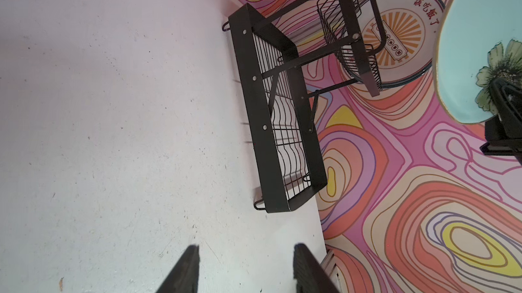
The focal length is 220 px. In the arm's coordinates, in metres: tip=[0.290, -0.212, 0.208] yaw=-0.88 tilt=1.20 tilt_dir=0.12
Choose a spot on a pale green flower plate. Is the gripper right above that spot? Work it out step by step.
Pale green flower plate: at (493, 26)
Spot straight below the gripper: (75, 251)
Gap right in the picture ≈ 0.258 m
Gap up in the picture ≈ 0.240 m
Picture right, in the arm's axes = (cos(yaw), sin(yaw)) = (cos(-0.88), sin(-0.88)) = (0.637, -0.771)
Picture up, in the arm's axes = (-sin(yaw), cos(yaw)) = (0.771, 0.637)
Move = gap right · picture right + gap up · picture up = 0.258 · (0.637, -0.771) + 0.240 · (0.771, 0.637) = (0.349, -0.046) m
New position = tip + move = (0.290, -0.212) + (0.349, -0.046) = (0.639, -0.258) m
Distance to move = √(0.349² + (-0.046)²) = 0.352 m
Lined up (within 0.02 m)? 0.352 ≥ 0.02, so no
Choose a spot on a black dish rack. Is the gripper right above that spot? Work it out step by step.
Black dish rack: at (267, 116)
Spot straight below the gripper: (75, 251)
Gap right in the picture ≈ 0.224 m
Gap up in the picture ≈ 0.207 m
Picture right, in the arm's axes = (cos(yaw), sin(yaw)) = (cos(-0.88), sin(-0.88)) = (0.637, -0.771)
Picture up, in the arm's axes = (-sin(yaw), cos(yaw)) = (0.771, 0.637)
Move = gap right · picture right + gap up · picture up = 0.224 · (0.637, -0.771) + 0.207 · (0.771, 0.637) = (0.302, -0.041) m
New position = tip + move = (0.290, -0.212) + (0.302, -0.041) = (0.592, -0.253) m
Distance to move = √(0.302² + (-0.041)²) = 0.305 m
Lined up (within 0.02 m)? 0.305 ≥ 0.02, so no
